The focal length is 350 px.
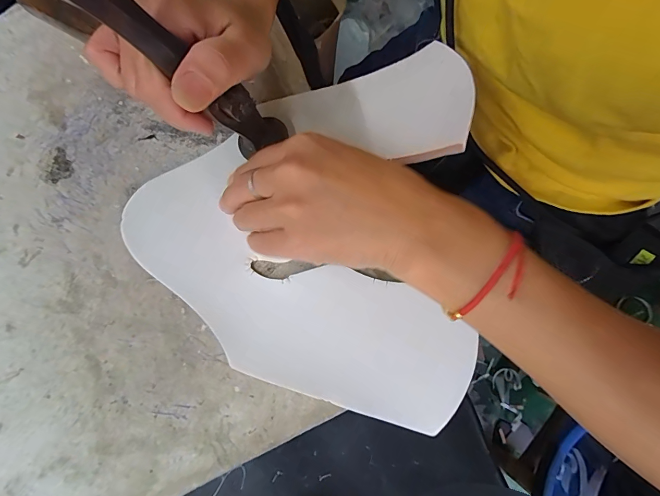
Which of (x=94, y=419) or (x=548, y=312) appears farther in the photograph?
(x=94, y=419)

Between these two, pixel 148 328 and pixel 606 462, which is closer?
pixel 148 328

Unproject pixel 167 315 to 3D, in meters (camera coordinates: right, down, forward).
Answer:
(-0.112, 0.046, 0.245)

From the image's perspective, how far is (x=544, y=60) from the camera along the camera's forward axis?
0.602 feet

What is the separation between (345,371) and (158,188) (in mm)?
181

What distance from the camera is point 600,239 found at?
1.149 ft

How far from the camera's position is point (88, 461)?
22.8 centimetres

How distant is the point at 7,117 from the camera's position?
0.28 metres

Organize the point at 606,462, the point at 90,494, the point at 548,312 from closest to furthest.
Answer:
the point at 548,312 < the point at 90,494 < the point at 606,462

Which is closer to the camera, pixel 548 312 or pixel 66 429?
pixel 548 312

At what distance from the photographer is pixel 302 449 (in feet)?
0.82

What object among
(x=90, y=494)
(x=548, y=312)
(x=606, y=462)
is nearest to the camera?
(x=548, y=312)

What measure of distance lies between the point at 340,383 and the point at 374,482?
7.8 centimetres

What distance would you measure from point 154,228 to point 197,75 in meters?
0.12

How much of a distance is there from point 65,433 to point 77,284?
0.10m

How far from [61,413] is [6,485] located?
51mm

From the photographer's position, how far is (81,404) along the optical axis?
23.6 cm

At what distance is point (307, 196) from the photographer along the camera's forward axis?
6.88 inches

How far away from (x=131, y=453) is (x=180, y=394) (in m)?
0.05

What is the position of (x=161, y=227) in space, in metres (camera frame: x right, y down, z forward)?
(-0.119, -0.014, 0.251)

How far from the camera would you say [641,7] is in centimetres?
13.6

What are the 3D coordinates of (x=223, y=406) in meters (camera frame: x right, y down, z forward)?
(-0.070, 0.103, 0.232)

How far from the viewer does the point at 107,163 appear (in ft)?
0.88
